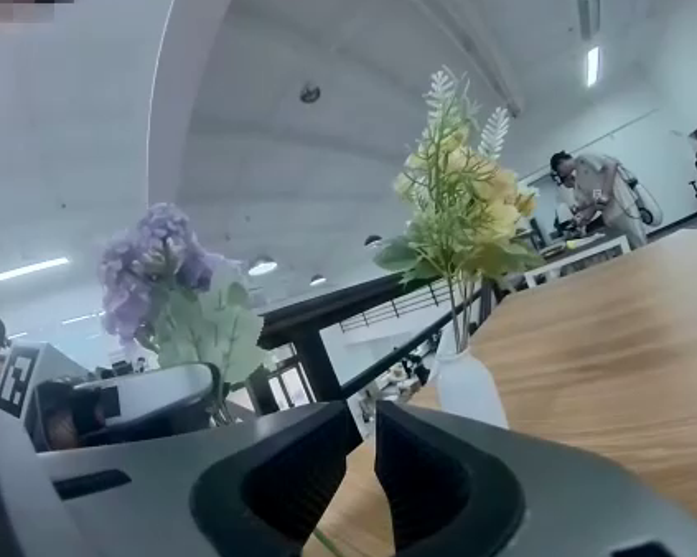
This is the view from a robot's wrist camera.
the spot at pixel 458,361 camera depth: 22.2 cm
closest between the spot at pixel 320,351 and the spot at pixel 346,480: the spot at pixel 346,480
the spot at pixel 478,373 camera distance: 21.4 cm
